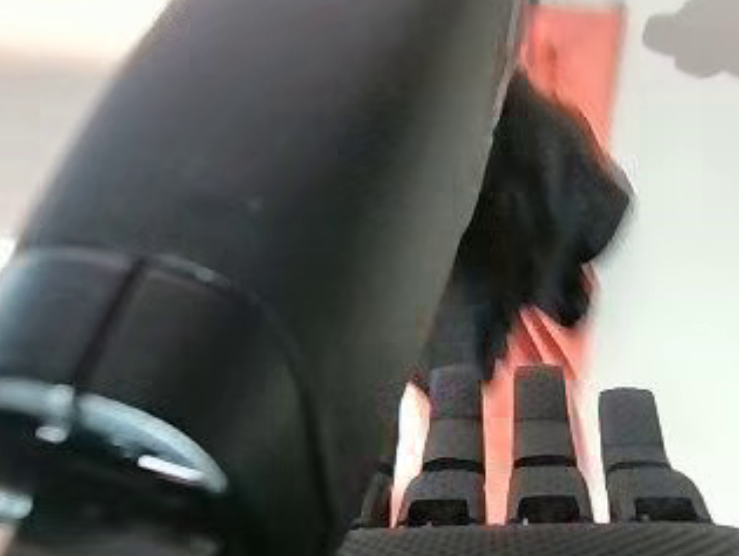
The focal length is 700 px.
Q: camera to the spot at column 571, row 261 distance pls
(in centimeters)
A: About 40.9 cm.
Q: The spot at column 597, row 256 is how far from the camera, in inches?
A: 16.3 in or so.
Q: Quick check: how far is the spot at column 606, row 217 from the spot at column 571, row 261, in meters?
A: Approximately 0.032 m.
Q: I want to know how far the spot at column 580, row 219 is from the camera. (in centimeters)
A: Somewhere near 40.6 cm.
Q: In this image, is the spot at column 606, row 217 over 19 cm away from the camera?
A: yes
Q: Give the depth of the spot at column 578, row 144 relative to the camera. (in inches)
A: The depth is 16.3 in.
